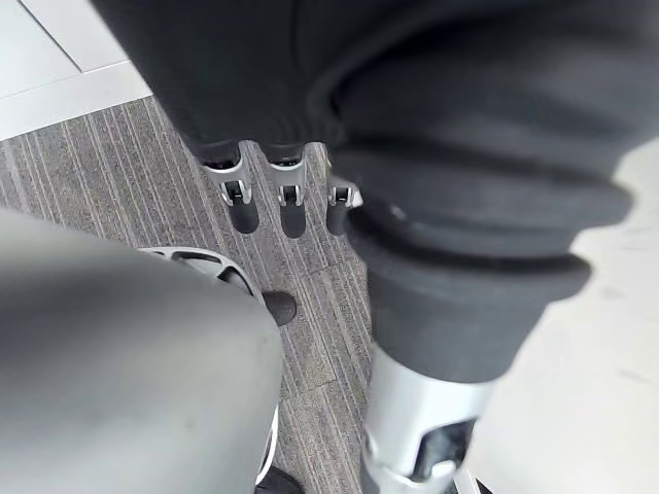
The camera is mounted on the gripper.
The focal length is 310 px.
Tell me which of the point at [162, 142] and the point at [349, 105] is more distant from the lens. point at [162, 142]
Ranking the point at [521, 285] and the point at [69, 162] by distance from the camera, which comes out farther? point at [69, 162]
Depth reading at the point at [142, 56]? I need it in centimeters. 6.9
